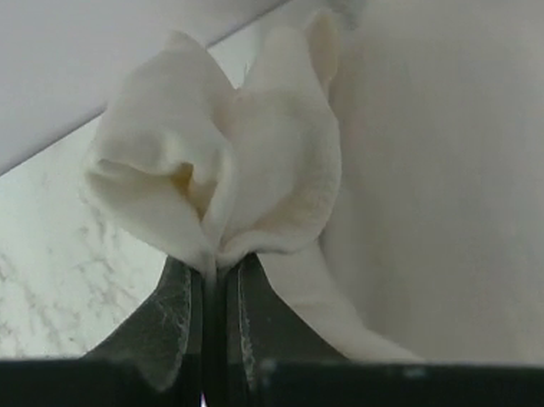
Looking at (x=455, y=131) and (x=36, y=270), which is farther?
(x=36, y=270)

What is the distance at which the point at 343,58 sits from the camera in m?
0.32

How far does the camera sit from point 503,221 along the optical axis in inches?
11.11

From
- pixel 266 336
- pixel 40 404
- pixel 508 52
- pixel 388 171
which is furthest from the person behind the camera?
pixel 388 171

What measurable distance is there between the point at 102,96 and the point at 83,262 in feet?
0.48

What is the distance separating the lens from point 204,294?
10.6cm

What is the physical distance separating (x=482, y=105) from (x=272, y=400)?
0.899 ft

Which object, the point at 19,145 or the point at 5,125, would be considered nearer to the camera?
the point at 5,125

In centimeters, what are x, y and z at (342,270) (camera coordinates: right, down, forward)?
(3.9, 3.7, 32.1)

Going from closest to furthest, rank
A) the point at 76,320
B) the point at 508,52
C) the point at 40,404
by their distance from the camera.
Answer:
the point at 40,404 < the point at 508,52 < the point at 76,320

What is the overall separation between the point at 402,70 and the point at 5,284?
428 mm

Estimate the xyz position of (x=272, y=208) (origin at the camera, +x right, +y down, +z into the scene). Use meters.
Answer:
(0.000, 0.001, 0.142)

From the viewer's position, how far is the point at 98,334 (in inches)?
18.49

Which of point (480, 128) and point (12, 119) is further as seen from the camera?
point (12, 119)

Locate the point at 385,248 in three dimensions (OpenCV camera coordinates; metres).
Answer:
(0.061, 0.024, 0.312)

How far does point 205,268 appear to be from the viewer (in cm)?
11.9

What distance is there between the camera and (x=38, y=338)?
1.665 feet

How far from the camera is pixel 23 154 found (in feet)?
1.66

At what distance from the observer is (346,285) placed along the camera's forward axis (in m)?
0.32

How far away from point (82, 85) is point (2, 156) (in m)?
0.15

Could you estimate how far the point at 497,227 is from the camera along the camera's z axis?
284mm

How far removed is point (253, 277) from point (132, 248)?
35.3 cm

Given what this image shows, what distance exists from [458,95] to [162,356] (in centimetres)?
24.7
